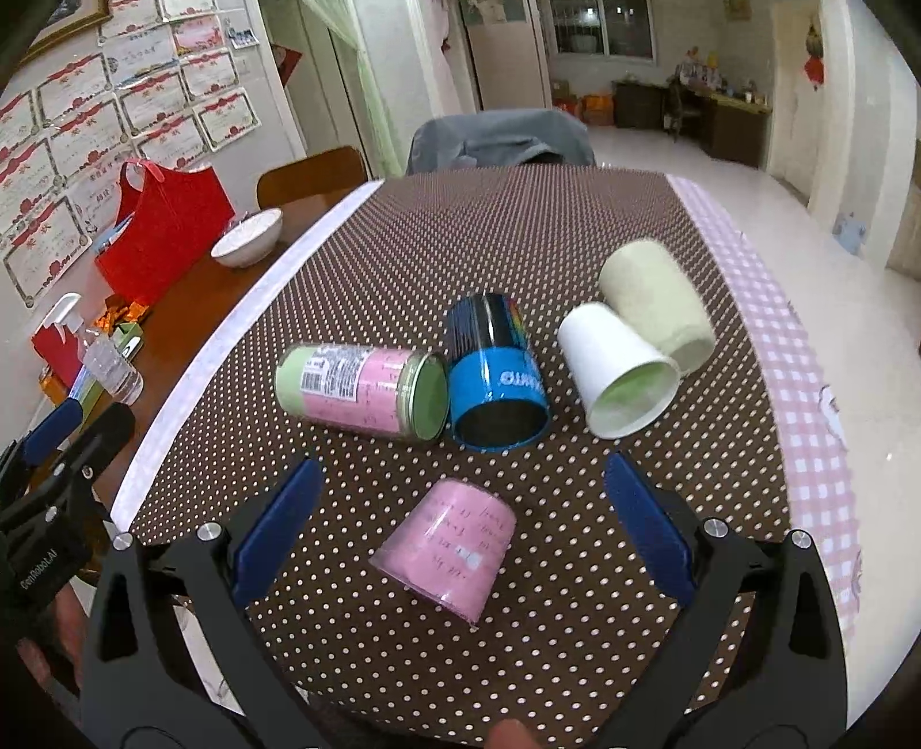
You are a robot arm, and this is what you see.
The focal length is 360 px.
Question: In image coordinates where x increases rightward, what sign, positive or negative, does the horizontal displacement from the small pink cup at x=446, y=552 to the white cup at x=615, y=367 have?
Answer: Positive.

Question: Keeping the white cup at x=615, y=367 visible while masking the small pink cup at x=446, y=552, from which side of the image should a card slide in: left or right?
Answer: Left.

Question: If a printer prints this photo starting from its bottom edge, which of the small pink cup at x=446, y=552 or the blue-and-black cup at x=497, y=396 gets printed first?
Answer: The small pink cup.

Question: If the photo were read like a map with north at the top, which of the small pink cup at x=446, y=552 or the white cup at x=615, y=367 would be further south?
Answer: The small pink cup.

